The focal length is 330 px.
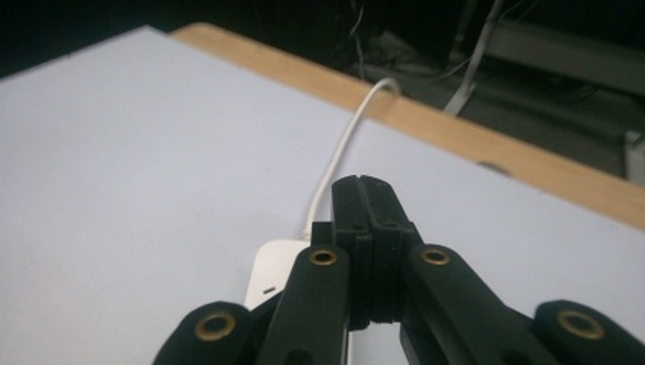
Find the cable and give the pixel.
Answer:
[338,155]

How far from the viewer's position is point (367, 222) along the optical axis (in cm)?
8.1

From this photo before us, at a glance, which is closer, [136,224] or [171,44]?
[136,224]

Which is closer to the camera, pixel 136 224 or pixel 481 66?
pixel 136 224

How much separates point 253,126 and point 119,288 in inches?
8.18

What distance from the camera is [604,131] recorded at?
156.9 centimetres

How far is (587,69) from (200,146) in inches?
67.33

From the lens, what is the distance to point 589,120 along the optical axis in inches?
63.91

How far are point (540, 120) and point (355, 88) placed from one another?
1.533m

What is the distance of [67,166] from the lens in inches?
12.54

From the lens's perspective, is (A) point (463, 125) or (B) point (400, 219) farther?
(A) point (463, 125)

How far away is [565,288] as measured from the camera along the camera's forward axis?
260 millimetres

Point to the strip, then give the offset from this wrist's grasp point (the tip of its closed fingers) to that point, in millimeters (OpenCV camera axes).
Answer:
[271,277], offset (-43, 58, 110)

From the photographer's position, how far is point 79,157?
12.91 inches

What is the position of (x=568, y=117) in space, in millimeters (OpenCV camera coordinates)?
(1227, -321, 1636)

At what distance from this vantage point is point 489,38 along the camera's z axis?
1516mm

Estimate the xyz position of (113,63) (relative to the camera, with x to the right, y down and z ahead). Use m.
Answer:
(-0.291, -0.166, 0.457)

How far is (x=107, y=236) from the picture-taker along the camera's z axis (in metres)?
0.267

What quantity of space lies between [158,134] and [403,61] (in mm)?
1916
